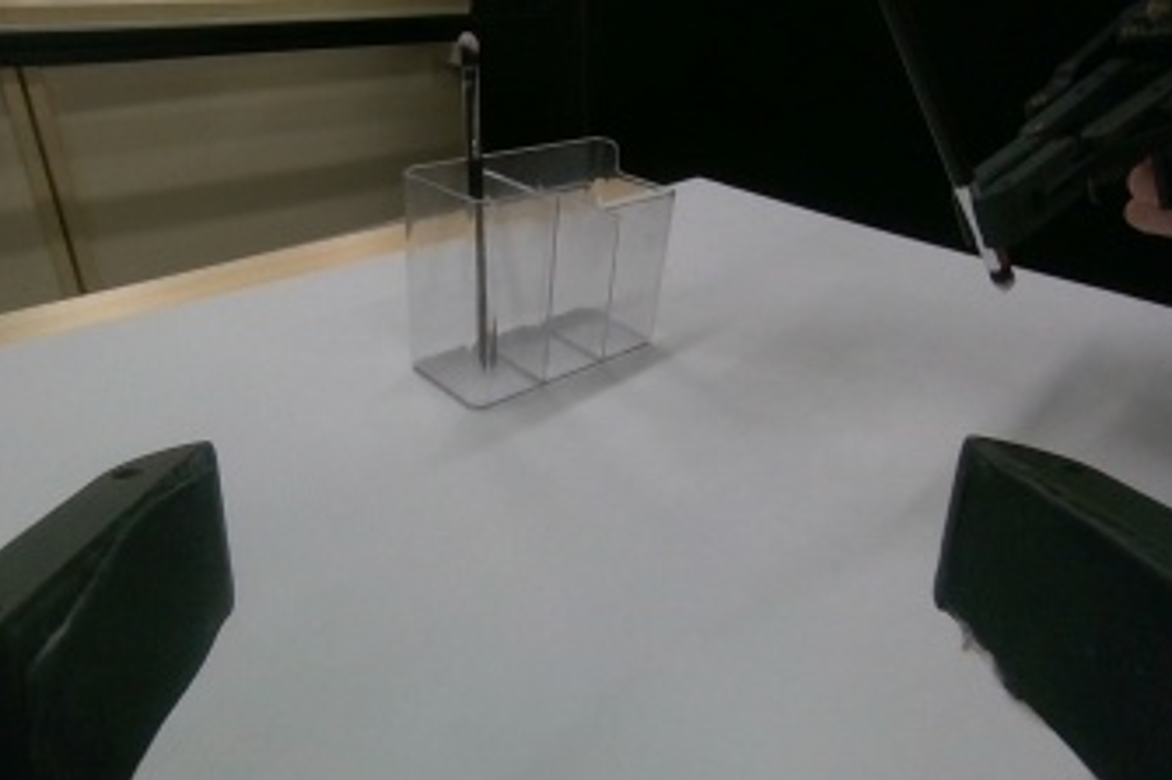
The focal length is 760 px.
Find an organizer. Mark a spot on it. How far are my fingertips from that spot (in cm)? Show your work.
Where the fingertips would meet: pixel (572, 471), depth ≈ 11.4 cm
Organizer: pixel (540, 253), depth ≈ 33.7 cm
Ahead = object depth − fingertip depth = 33.7 − 11.4 = 22.3 cm
Right of the fingertips ≈ 0.5 cm
Down from the fingertips ≈ -8.2 cm
Total distance = √(ahead² + right² + down²) = √(22.3² + 0.5² + (-8.2)²) = 23.8 cm
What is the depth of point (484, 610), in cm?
25.4
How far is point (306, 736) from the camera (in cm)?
21.2
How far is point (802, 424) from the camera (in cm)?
35.9
